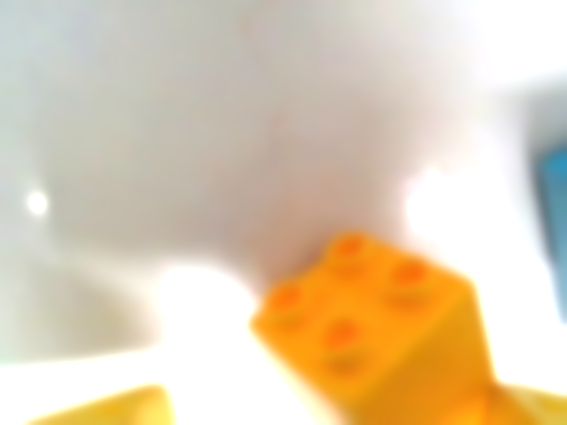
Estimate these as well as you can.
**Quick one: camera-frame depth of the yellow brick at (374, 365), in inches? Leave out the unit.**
2.9

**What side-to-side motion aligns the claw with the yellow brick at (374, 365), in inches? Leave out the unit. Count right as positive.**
0.3

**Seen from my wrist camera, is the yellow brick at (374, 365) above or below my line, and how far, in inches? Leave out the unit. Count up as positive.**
0.9

